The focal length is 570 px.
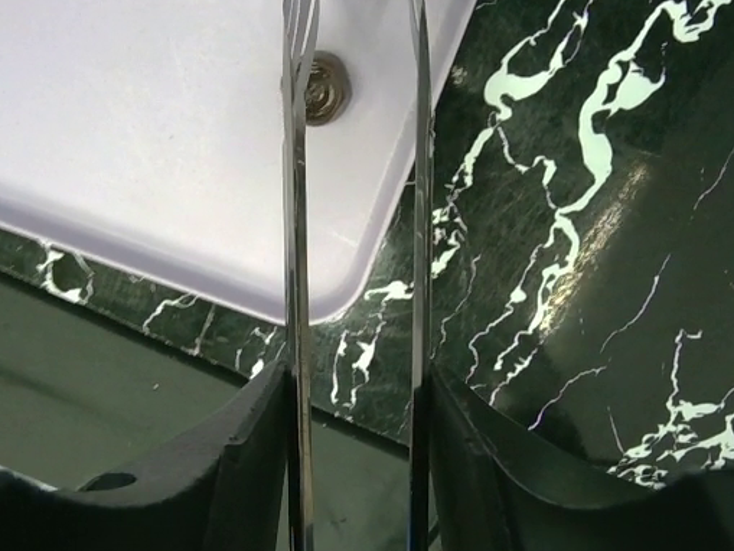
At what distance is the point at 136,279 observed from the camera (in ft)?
0.91

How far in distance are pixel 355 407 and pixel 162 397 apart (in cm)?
10.4

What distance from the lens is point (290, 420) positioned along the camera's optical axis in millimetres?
138

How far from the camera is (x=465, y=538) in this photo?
0.09m

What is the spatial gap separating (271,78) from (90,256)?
11.6 cm

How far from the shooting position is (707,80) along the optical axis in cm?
22.6

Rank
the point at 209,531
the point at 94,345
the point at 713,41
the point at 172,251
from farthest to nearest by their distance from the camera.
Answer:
the point at 94,345, the point at 172,251, the point at 713,41, the point at 209,531

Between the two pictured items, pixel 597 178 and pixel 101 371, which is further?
pixel 101 371

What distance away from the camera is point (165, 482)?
72 millimetres

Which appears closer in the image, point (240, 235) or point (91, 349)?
point (240, 235)

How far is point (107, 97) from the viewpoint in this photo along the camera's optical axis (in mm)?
243

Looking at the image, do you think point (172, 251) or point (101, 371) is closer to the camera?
point (172, 251)

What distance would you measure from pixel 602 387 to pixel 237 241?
0.19 m

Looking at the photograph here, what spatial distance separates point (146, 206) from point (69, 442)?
0.501ft

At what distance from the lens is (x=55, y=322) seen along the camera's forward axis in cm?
28.7

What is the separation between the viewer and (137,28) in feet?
0.76

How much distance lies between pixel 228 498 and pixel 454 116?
0.19 m

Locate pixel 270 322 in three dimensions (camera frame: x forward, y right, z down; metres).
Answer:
(0.280, -0.048, 0.023)

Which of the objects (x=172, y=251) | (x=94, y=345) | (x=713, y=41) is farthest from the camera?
(x=94, y=345)

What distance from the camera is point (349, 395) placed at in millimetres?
292

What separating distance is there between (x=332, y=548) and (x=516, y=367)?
0.16 metres

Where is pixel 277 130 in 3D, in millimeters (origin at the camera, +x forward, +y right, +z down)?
(243, -38, -61)

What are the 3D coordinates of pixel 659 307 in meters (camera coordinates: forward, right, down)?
(0.262, 0.136, 0.015)
